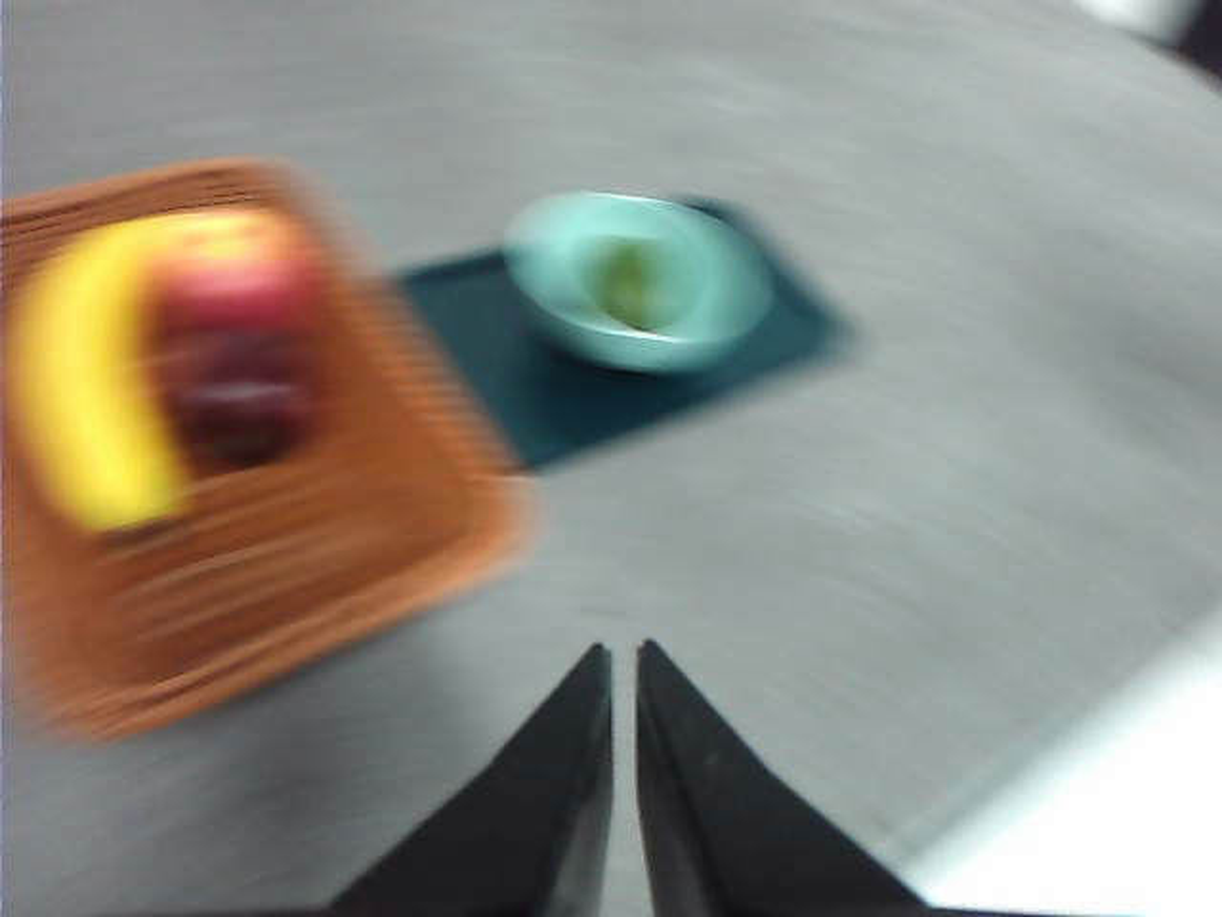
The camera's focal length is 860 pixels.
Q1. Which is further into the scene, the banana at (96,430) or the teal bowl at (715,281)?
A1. The teal bowl.

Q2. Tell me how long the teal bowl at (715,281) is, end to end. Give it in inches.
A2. 6.7 in.

